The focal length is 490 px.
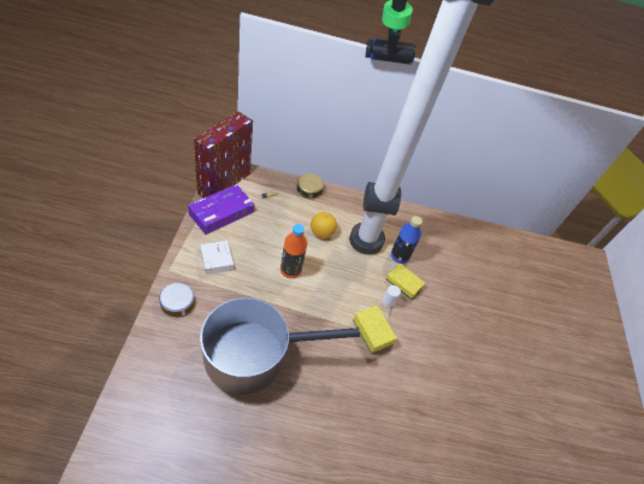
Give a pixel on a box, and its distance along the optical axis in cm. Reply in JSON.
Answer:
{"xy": [220, 208], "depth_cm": 143.7}

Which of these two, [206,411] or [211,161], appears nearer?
[206,411]

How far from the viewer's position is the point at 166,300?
48.73 inches

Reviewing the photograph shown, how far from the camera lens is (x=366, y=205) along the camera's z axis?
132.6 centimetres

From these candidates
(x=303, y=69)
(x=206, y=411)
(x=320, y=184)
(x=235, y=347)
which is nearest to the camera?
(x=206, y=411)

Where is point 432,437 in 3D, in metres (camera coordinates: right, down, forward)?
(0.267, 0.472, 1.160)

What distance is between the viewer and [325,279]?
139.2 cm

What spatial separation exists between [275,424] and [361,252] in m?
0.565

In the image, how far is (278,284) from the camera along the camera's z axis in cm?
135.7

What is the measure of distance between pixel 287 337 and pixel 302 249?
0.249 meters

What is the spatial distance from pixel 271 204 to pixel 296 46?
54.9cm

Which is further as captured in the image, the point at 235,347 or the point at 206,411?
the point at 235,347

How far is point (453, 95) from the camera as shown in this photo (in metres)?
1.682

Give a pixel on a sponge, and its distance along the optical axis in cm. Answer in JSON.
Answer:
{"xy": [374, 329], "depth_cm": 127.1}

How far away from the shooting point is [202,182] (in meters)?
1.453

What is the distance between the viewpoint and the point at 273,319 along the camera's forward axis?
1212mm

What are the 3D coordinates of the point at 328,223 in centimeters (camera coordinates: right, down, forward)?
(1.8, -5.4, 143.3)

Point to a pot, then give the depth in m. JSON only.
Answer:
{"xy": [250, 344], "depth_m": 1.232}

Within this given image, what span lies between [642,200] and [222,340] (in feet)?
6.915

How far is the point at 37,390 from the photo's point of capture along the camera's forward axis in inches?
70.17
